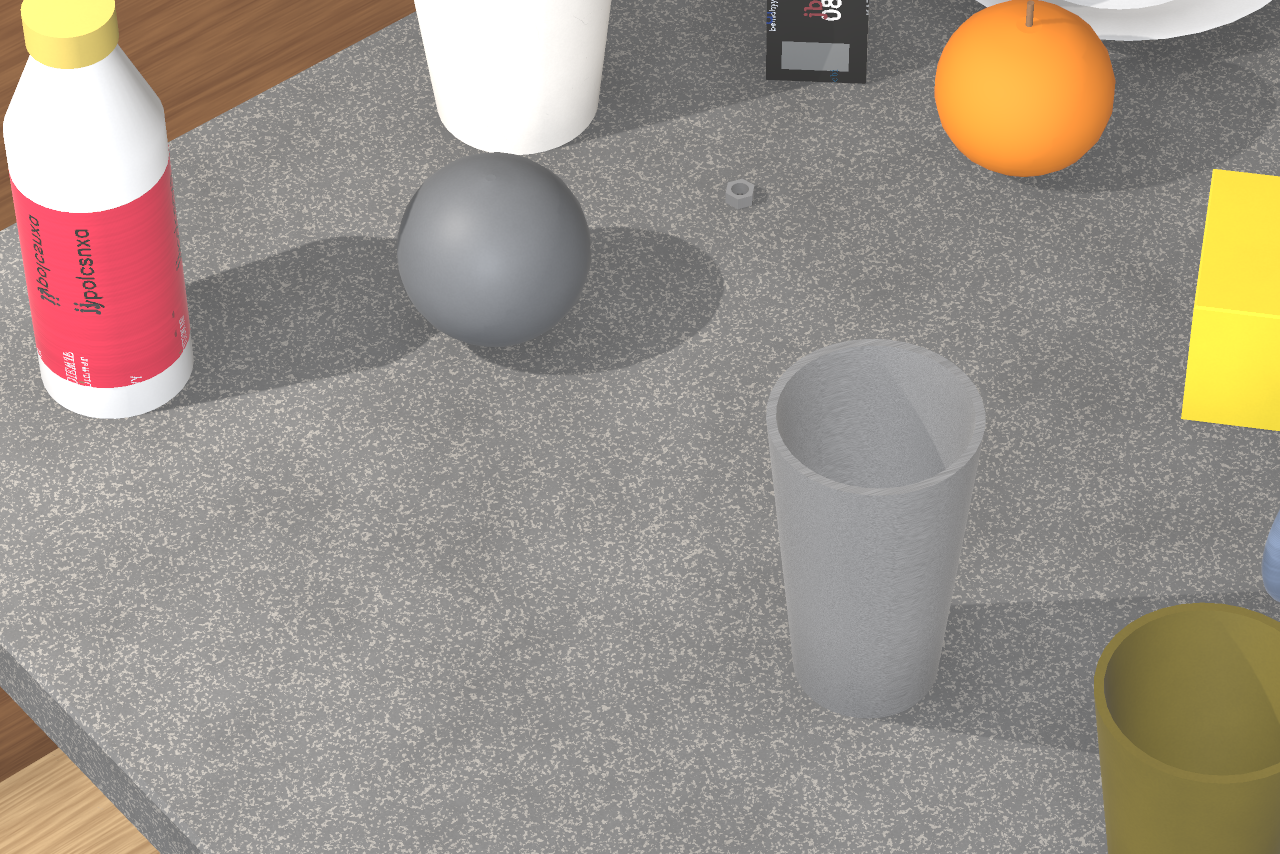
If I'm looking through this camera, how far away is the bottle at (96,216), in centimetres? No need to be exact. -> 140 cm
How far are pixel (47,192) and the cup at (871,540) from each other, in centimetres? No need to be exact. -> 30 cm
What's the camera's distance to the nut at (740,188), in centimetres? No need to be exact. -> 154 cm
From the camera's viewpoint, is the cup at (871,540) closer in than pixel (402,4)? Answer yes or no. -> yes
I'd like the distance from the camera to the ball at (494,249). Measure in centimetres. No need to be exact. -> 144 cm
need distance the nut at (740,188) to the ball at (494,249)
Measure in centimetres. No need to be exact. -> 13 cm
Depth of pixel (1157,780) from the viewer, in centimetres? No need to be exact. -> 125 cm
How far into the scene is pixel (574,447), counting from the camera, in centimetres? No need to be exact. -> 145 cm
